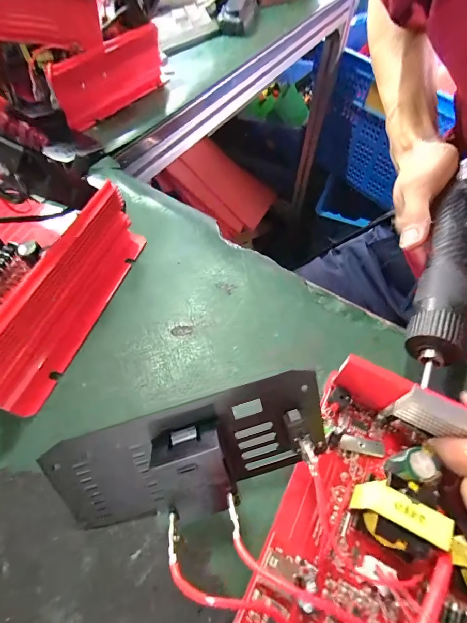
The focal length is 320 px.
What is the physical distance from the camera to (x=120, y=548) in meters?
0.17

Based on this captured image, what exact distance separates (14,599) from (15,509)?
4.0cm

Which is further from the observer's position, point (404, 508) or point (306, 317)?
point (306, 317)

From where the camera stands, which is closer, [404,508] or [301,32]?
[404,508]

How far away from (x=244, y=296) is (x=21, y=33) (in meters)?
0.37

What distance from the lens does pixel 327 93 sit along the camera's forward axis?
0.82 meters

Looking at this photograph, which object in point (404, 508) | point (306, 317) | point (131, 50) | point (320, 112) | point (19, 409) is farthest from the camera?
point (320, 112)

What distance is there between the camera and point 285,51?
0.54m

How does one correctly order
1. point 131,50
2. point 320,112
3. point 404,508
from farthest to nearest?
1. point 320,112
2. point 131,50
3. point 404,508

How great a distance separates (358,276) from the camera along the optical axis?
17.72 inches

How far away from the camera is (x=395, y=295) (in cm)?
41.0

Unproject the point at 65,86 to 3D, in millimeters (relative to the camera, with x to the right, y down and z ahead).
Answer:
(-172, -230, 329)

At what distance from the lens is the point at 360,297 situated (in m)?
0.43

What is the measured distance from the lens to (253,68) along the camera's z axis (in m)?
0.48

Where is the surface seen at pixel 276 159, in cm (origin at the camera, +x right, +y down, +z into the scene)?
(13.6, -48.2, 102.4)

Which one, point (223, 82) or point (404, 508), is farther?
point (223, 82)

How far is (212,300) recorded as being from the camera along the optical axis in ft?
0.83

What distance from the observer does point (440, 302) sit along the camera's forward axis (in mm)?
203

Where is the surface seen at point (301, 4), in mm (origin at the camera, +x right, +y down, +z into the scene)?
(122, -553, 580)

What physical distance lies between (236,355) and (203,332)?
3.0 cm

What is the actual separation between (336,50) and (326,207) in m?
0.37

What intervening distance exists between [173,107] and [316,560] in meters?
0.49

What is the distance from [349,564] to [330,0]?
827 millimetres
